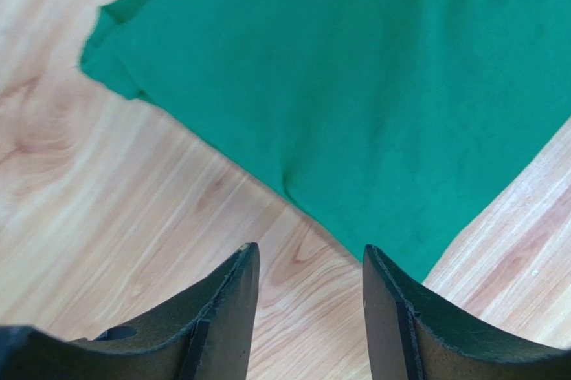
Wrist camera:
> In gripper-forward terms, how far away is the green cloth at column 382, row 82 from the tips? Tell me briefly.
Around 9.9 centimeters forward.
> Which way to the green cloth from the tool tip, left or right? Tell me briefly.
Pretty sure it's right.
